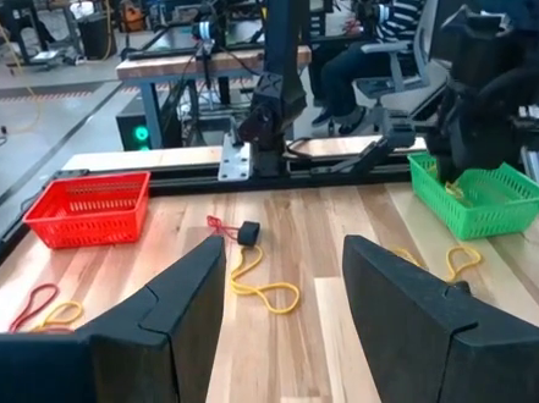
Operator: How far must the end effector move forward until its tips are level with the green basket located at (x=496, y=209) in centimeters? Just the number.
Robot: 32.8
Operator: If I wanted my jaws lined up with the green basket, how far would I slide sideways in centimeters? Just the number. Count right as positive.
Robot: 27.4
